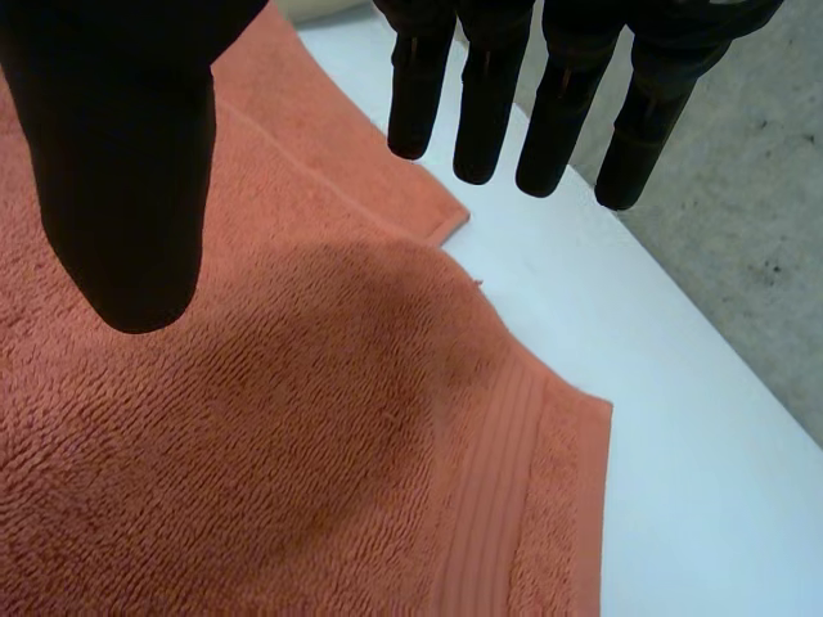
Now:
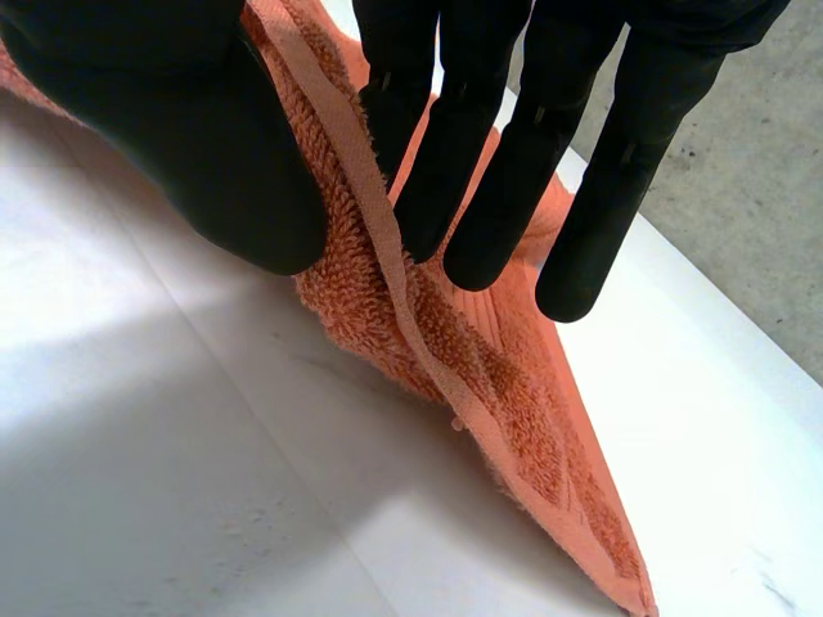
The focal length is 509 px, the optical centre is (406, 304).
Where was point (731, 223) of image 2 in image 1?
[818, 351]
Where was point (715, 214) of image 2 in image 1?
[800, 338]
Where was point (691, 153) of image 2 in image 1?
[776, 268]
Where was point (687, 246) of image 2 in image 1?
[763, 367]
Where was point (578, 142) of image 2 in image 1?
[647, 237]
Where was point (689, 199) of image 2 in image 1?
[770, 318]
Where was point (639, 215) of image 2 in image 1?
[710, 327]
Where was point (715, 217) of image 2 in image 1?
[799, 342]
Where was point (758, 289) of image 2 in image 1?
out of view
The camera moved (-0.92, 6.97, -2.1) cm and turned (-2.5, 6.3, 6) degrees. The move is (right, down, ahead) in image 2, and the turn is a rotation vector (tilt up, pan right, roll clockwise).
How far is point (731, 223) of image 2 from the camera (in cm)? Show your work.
In image 1: (818, 351)
Lens distortion: small
Without the rotation = (818, 351) rotated by (2.5, -6.3, -6) degrees = (734, 289)
Shift in y = 289 - 223 = 66 px
Pixels from centre = 289 - 304 = -15 px
Depth = (focal length * move down - pixels from centre * move ahead) / shift = (509 * 6.97 - (-15) * (-2.1)) / 66 = (3547.73 - 31.5) / 66 = 3516.23 / 66 = 53.3 cm
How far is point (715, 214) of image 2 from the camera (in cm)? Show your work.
In image 1: (800, 338)
Lens distortion: small
Without the rotation = (800, 338) rotated by (2.5, -6.3, -6) degrees = (717, 279)
Shift in y = 279 - 214 = 65 px
Pixels from centre = 279 - 304 = -25 px
Depth = (focal length * move down - pixels from centre * move ahead) / shift = (509 * 6.97 - (-25) * (-2.1)) / 65 = (3547.73 - 52.5) / 65 = 3495.23 / 65 = 53.8 cm
